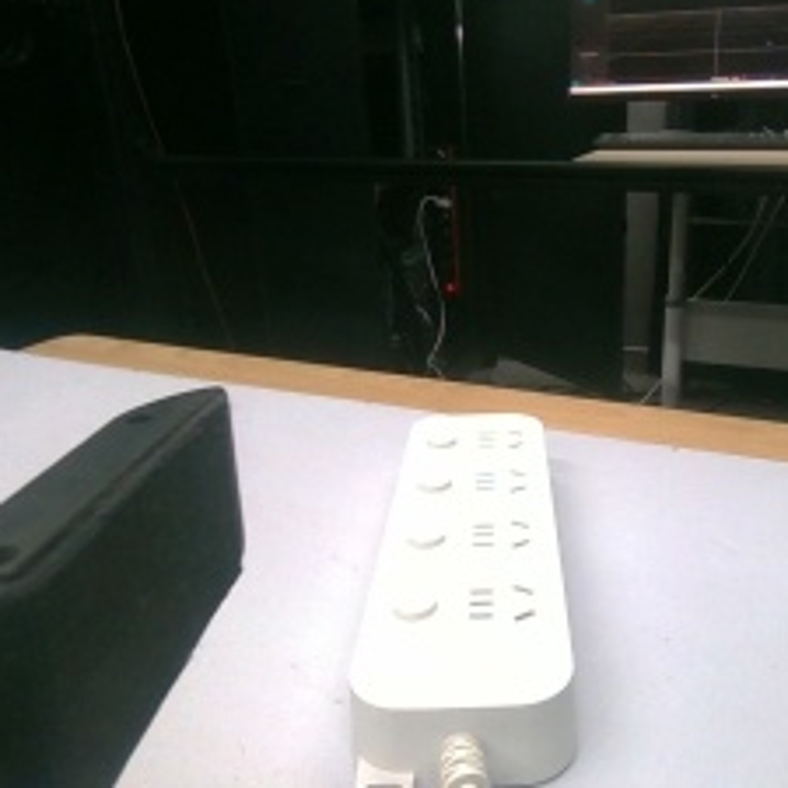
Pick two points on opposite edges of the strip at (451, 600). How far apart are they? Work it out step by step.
True size ≈ 6.8 cm
Edges: (365, 600), (565, 600)
Size in pixels = 565 - 365 = 200 px
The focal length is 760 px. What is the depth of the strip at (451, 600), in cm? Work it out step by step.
Distance from the camera = focal length * true size / size in pixels = 760 * 6.8 / 200 = 25.8 cm
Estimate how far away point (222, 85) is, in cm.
148.6
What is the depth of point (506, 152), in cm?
226.2
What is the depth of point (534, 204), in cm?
226.5
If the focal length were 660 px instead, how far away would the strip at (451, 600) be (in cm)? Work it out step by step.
Distance from the camera = focal length * true size / size in pixels = 660 * 6.8 / 200 = 22.4 cm
